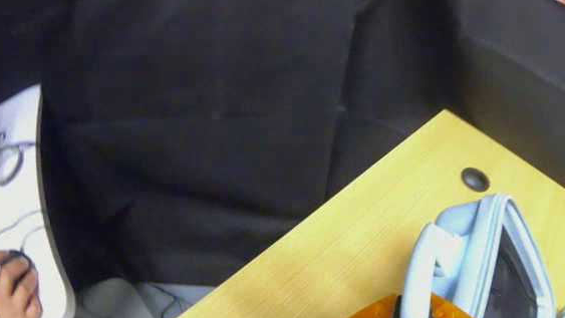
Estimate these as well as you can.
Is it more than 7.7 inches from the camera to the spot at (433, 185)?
Yes
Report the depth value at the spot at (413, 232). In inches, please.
Around 14.7 inches
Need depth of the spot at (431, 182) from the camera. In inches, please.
Around 17.2 inches
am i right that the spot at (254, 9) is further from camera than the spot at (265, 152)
No
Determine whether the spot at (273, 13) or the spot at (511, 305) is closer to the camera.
The spot at (511, 305)
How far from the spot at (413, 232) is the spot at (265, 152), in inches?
Around 19.7 inches
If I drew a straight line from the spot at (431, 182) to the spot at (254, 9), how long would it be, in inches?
Around 19.3 inches
